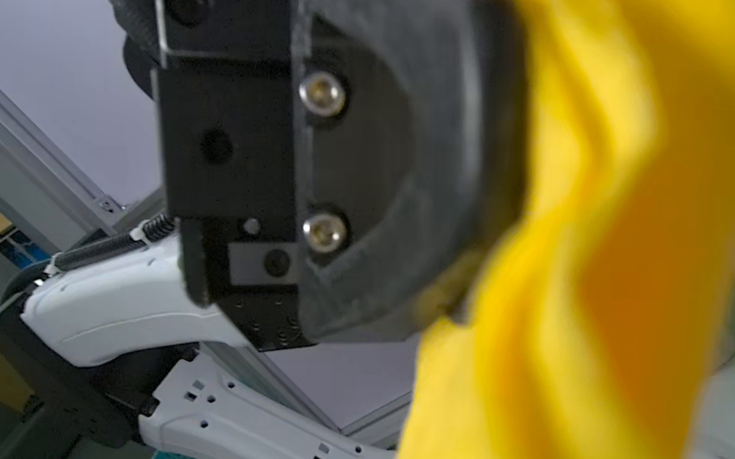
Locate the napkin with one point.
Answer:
(605, 336)

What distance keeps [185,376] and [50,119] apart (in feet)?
1.231

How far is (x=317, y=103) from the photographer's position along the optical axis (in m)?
0.096

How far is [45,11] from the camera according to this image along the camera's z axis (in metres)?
0.612

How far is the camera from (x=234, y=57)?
0.113 meters

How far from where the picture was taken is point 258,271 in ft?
0.428

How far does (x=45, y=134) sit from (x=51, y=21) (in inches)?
4.54

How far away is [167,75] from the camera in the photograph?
119mm

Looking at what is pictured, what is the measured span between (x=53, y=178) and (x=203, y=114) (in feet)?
2.030

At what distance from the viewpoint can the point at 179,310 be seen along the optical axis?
31.1 cm

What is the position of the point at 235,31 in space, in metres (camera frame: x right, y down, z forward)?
(-0.023, -0.034, 0.110)

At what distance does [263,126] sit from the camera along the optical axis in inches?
4.74

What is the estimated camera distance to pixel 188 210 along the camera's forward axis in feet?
0.413

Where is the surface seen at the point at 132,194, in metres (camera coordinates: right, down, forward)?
(-0.264, -0.032, 0.679)
